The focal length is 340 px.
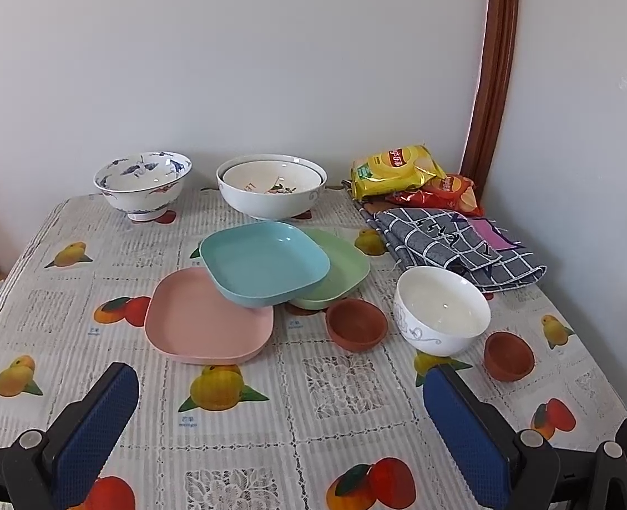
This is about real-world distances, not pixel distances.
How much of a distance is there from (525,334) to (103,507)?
0.555 metres

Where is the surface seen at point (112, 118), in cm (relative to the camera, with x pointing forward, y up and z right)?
(56.3, 28.3, -39.6)

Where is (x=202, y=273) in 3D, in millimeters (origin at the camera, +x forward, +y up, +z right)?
(423, -24, -143)

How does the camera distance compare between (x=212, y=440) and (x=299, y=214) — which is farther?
(x=299, y=214)

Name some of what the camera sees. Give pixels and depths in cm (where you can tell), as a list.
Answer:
- blue plate [263,260]: 43.7 cm
- checked cloth [448,244]
- green plate [339,271]: 48.5 cm
- brown bowl [354,323]: 39.7 cm
- blue-patterned bowl [143,182]
- large white bowl [271,185]

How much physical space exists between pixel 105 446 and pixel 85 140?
2.323 feet

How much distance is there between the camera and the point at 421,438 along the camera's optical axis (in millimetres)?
292

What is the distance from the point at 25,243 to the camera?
2.057 ft

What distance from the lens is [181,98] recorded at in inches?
23.15

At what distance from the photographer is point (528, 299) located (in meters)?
0.494

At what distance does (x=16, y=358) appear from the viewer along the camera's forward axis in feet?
0.918

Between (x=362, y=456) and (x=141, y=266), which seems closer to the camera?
(x=362, y=456)

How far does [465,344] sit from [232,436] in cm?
25.9

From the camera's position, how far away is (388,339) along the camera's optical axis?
15.82 inches

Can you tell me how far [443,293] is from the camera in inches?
16.66

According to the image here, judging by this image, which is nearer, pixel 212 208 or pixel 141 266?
pixel 141 266

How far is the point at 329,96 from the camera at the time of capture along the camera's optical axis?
2.181 ft

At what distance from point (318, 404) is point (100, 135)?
64.4 centimetres
